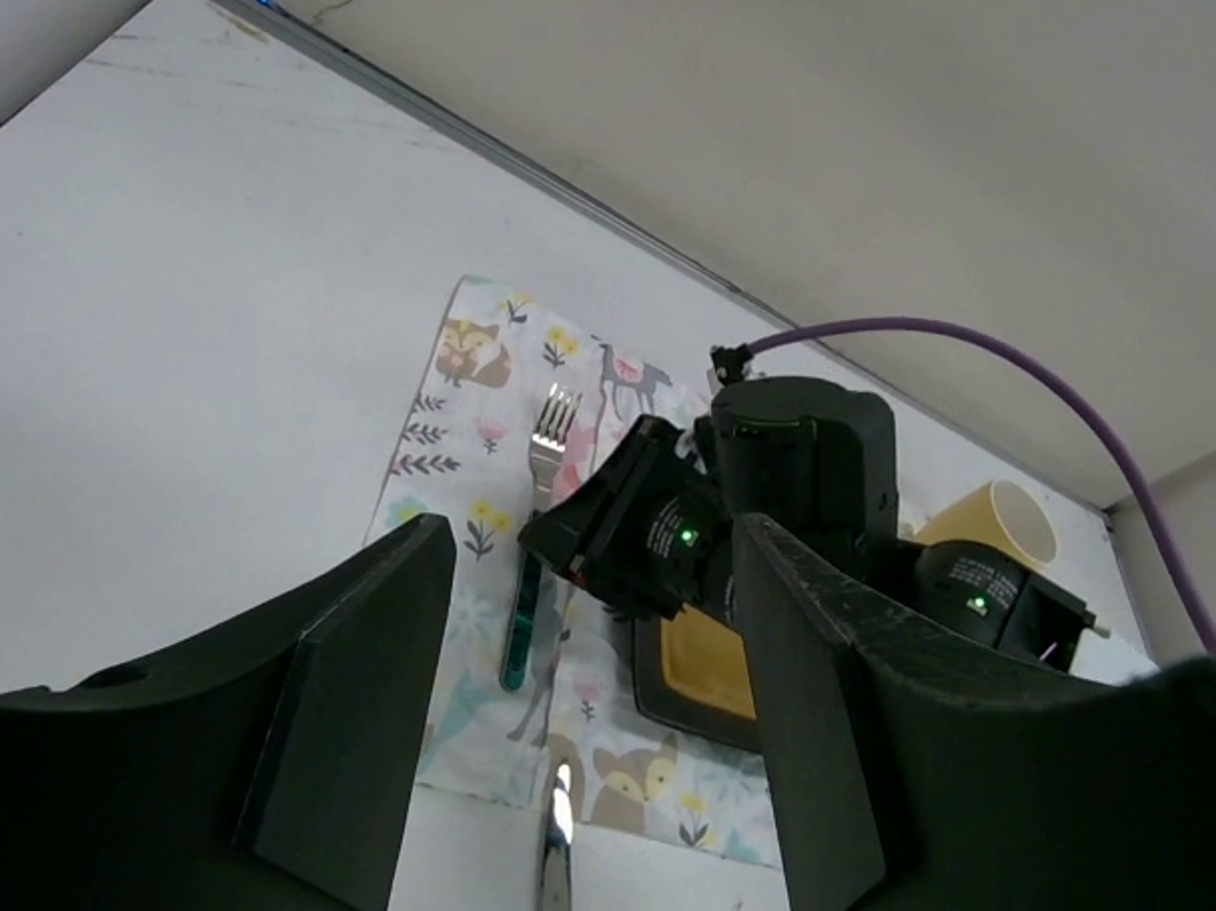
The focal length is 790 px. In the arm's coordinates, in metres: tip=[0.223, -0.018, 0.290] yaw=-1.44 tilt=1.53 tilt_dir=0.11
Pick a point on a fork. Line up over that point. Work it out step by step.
Fork: pixel (561, 405)
Spot straight below the gripper: (284, 806)
Gap right in the image ~ 0.125 m
Gap up in the image ~ 0.280 m
Image right, in the arm's axes = (cos(yaw), sin(yaw)) = (cos(-1.44), sin(-1.44)) = (0.130, -0.991)
Image up, in the arm's axes = (-sin(yaw), cos(yaw)) = (0.991, 0.130)
Move = gap right * image right + gap up * image up = 0.125 * (0.130, -0.991) + 0.280 * (0.991, 0.130) = (0.294, -0.087) m
Goal = tip + move = (0.223, -0.018) + (0.294, -0.087) = (0.517, -0.105) m
Distance to move = sqrt(0.294**2 + (-0.087)**2) = 0.307 m
Lined up before the move (within 0.02 m)? 0.307 >= 0.02, so no
